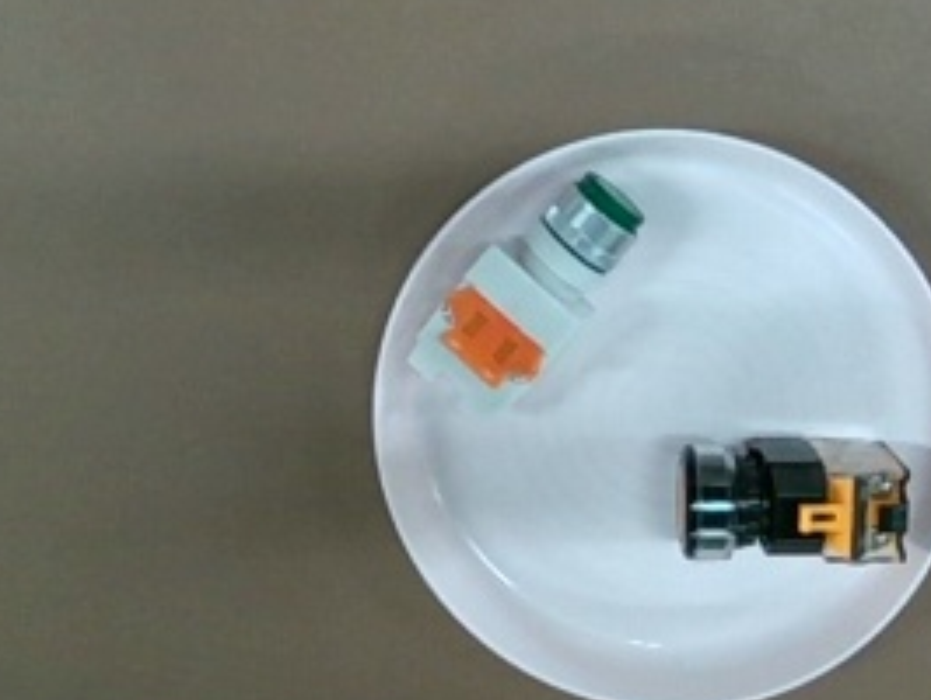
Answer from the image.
To fit around the plate at (768,309), the fingers should spread 18.4 cm.
From the viewpoint of this photo, the plate at (768,309) is 43.0 cm away.
